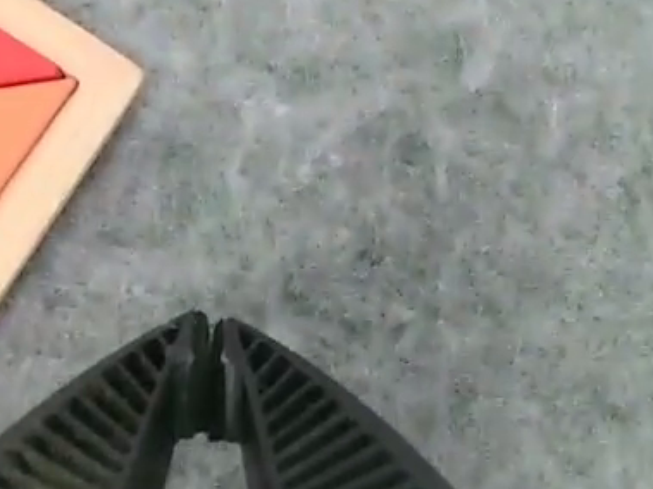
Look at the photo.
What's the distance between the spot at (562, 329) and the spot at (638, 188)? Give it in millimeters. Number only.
43
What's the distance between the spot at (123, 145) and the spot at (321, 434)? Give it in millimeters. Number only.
80
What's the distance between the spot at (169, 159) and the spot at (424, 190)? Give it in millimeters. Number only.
58
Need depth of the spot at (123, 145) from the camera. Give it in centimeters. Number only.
15.5
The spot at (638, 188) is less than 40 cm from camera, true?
Yes.
